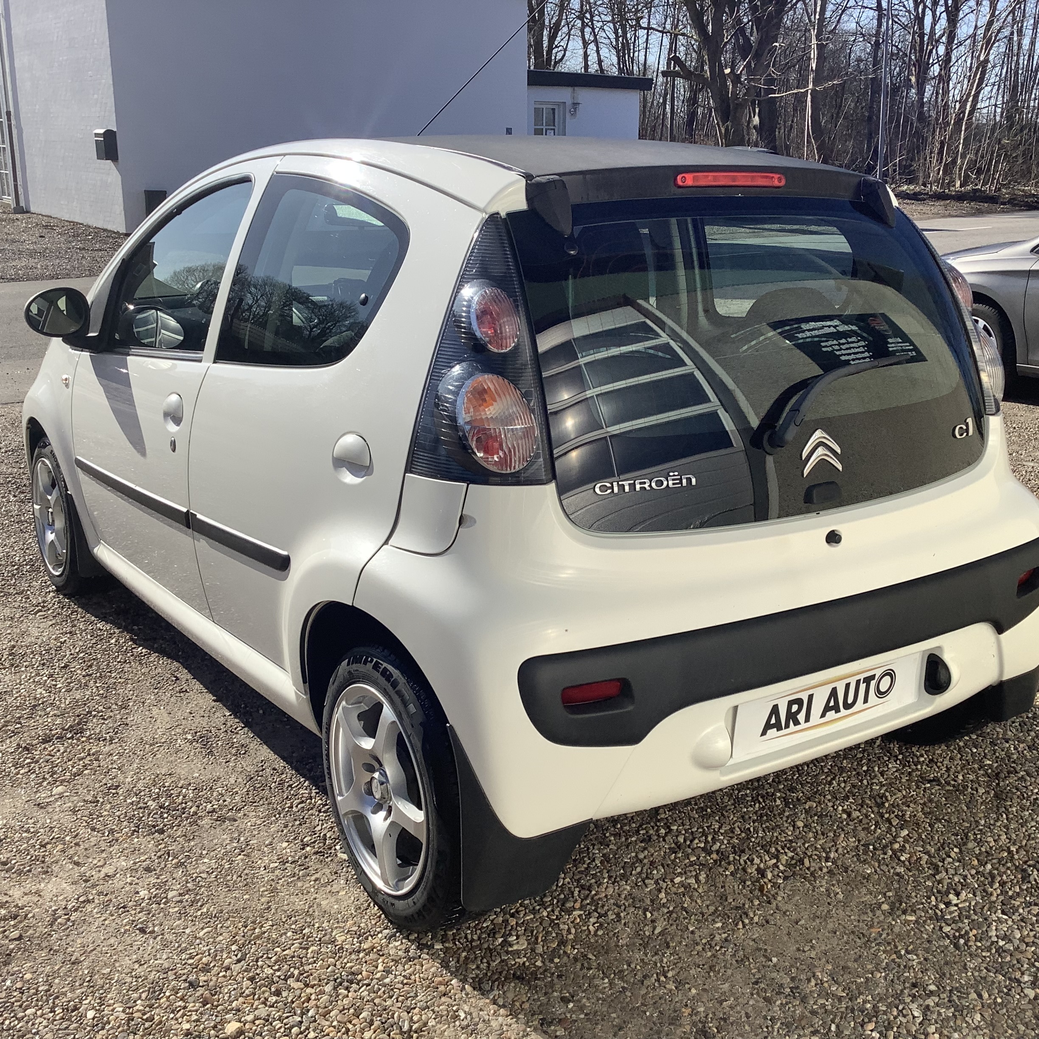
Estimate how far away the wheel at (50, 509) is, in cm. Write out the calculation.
Edges: (42, 456), (58, 576)
Physical span: about 40.3 cm
Apparent span = sqrt((58 - 42)^2 + (576 - 456)^2) = 121 px
Focal length: about 1240 px
Depth = focal length * physical span / apparent span = 1240 * 40.3 / 121 = 413.0 cm
